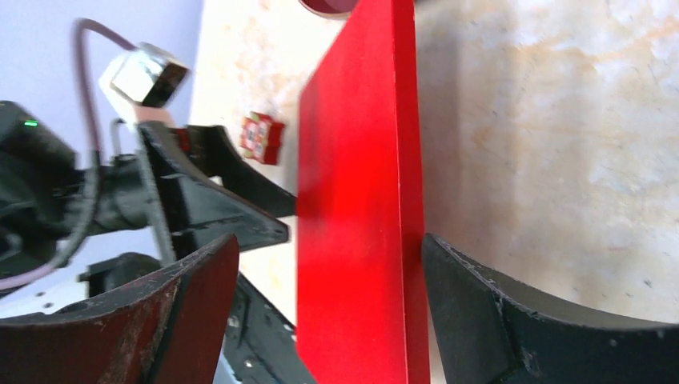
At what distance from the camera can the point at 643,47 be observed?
0.150m

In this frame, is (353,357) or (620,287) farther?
(353,357)

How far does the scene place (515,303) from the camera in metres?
0.077

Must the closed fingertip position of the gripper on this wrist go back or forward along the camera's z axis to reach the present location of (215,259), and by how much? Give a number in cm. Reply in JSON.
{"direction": "back", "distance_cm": 3.2}

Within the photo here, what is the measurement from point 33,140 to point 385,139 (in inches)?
9.49

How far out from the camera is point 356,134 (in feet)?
0.661

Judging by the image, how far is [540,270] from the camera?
178 mm

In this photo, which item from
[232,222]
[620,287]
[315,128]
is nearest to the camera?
[620,287]

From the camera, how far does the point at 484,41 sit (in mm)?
207

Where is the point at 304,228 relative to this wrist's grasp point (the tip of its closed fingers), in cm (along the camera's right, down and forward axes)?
(-2.7, 1.0, 16.1)

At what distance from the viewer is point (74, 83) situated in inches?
22.72

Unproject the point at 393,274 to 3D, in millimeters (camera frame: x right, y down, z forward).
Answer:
(24, 36, 156)

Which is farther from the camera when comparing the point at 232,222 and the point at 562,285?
the point at 232,222

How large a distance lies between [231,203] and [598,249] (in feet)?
0.697

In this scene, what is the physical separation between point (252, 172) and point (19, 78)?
19.39 inches

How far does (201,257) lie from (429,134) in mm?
173

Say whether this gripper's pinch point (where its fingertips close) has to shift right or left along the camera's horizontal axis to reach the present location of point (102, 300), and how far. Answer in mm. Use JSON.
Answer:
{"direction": "left", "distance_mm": 52}

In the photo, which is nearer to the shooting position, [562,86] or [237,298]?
[562,86]

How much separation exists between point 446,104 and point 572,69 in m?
0.072

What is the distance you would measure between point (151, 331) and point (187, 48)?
70.9 centimetres

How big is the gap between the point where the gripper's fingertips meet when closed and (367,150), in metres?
0.060

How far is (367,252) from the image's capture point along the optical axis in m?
0.183

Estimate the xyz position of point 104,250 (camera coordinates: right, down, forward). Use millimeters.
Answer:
(-455, 108, 662)

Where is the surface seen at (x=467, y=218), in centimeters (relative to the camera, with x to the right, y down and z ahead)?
(7.7, 1.4, 21.0)

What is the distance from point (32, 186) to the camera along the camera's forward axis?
23.8cm

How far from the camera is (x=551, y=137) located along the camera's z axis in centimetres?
17.7

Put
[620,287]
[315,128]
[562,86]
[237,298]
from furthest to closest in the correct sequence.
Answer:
1. [237,298]
2. [315,128]
3. [562,86]
4. [620,287]
